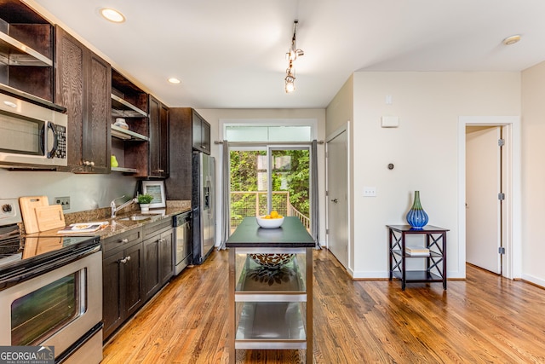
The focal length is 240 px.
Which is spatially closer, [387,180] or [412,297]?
[412,297]

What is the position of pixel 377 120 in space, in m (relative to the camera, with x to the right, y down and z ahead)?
(1.39, -0.81, 3.23)

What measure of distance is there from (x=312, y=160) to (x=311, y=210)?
1.00m

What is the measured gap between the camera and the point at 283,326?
1811mm

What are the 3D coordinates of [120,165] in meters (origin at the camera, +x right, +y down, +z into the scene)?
(-1.98, -0.21, 3.18)

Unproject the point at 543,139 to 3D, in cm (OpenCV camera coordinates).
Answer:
(331, -52, 297)

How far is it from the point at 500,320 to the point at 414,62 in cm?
285

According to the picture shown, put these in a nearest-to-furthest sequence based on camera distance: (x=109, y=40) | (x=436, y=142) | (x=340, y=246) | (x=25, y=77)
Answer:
(x=25, y=77) → (x=109, y=40) → (x=436, y=142) → (x=340, y=246)

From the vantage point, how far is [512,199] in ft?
10.5

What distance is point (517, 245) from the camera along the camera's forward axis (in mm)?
3188

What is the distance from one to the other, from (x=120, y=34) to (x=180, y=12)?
29.9 inches

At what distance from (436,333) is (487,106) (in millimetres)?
2975

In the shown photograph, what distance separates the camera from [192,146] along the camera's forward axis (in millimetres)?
3771

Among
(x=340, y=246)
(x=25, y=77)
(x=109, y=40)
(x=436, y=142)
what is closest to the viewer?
(x=25, y=77)

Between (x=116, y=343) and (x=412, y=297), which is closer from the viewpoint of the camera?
(x=116, y=343)

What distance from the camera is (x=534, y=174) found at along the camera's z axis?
3064 millimetres

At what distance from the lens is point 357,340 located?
6.43ft

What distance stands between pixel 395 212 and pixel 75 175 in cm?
371

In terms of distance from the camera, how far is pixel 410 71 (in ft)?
10.6

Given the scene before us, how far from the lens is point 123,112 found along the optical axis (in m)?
2.99

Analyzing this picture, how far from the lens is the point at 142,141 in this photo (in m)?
3.20

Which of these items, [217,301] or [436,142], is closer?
[217,301]

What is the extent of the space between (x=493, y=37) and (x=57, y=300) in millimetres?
4204
